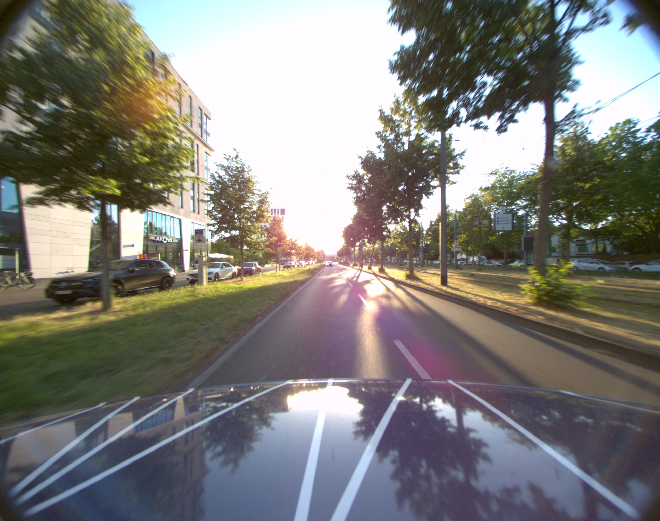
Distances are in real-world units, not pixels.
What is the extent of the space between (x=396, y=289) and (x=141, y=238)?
83.9 feet

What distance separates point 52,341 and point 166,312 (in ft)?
8.48

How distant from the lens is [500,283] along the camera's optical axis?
530 inches

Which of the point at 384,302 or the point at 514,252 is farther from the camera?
the point at 514,252

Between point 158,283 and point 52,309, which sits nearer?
point 52,309

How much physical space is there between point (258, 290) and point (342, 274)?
1532cm

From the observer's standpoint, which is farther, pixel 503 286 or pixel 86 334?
pixel 503 286

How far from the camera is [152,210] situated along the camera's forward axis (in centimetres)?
819

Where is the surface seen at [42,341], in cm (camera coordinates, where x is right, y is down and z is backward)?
(-557, 151, -446)

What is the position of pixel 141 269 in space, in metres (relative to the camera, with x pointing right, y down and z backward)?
(-8.55, 0.27, -10.47)

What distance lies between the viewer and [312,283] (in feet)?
54.6

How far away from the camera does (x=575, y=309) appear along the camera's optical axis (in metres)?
6.68

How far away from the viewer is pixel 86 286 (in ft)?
26.2

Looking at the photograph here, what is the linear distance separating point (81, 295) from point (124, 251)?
57.2ft

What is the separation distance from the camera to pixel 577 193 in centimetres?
1401

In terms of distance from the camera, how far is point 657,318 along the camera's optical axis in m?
5.74

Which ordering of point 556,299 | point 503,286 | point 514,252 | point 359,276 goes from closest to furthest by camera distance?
1. point 556,299
2. point 503,286
3. point 359,276
4. point 514,252

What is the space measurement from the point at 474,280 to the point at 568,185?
8.32 m

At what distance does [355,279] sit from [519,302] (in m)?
11.9

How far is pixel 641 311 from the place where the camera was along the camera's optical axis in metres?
6.40

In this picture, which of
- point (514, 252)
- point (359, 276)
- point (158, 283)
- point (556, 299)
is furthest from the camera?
point (514, 252)

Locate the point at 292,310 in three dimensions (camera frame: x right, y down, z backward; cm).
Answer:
(-132, 159, -783)

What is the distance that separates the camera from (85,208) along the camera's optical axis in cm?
693
